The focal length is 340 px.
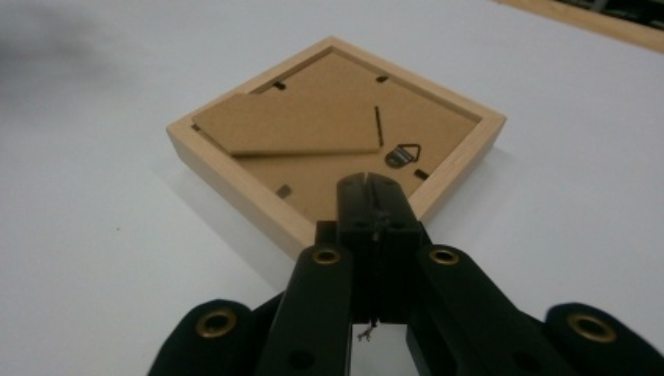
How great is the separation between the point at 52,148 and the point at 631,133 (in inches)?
13.62

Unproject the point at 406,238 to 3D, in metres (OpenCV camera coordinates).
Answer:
(0.016, 0.011, 0.072)

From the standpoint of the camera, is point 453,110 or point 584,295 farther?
point 453,110

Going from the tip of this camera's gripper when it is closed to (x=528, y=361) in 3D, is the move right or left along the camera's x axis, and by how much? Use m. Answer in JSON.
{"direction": "right", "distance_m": 0.017}

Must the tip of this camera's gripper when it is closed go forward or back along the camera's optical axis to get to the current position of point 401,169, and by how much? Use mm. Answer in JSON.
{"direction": "forward", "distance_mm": 40}

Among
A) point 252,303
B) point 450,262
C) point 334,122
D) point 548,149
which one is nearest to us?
point 450,262

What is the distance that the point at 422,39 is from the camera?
0.902 ft

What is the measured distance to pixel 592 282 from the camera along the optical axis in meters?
0.147

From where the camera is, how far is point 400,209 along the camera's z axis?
0.078 metres

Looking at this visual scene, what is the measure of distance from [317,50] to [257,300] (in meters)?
0.146

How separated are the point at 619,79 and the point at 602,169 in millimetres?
104

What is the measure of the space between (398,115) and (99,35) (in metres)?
0.263

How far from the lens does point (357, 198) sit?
0.276 feet

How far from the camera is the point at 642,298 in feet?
0.469

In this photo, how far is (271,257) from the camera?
0.505 ft

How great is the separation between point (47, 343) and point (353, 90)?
0.176 meters

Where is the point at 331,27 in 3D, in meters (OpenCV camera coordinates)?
(0.000, -0.135, 0.286)

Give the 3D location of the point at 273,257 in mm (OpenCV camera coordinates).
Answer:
(-26, 32, 154)

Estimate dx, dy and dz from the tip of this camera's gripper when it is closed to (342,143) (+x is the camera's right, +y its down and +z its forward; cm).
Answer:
(-0.4, -2.7, 4.5)

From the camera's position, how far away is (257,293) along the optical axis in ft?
0.470

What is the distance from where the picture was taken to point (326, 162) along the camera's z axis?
155 millimetres

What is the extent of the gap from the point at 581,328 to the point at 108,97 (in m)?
0.267

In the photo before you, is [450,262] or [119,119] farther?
[119,119]

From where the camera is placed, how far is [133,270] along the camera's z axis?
5.88 inches

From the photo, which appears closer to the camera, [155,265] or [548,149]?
[155,265]

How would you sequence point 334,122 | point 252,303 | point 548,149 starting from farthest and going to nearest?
point 548,149, point 334,122, point 252,303

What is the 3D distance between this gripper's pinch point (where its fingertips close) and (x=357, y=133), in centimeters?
5.8
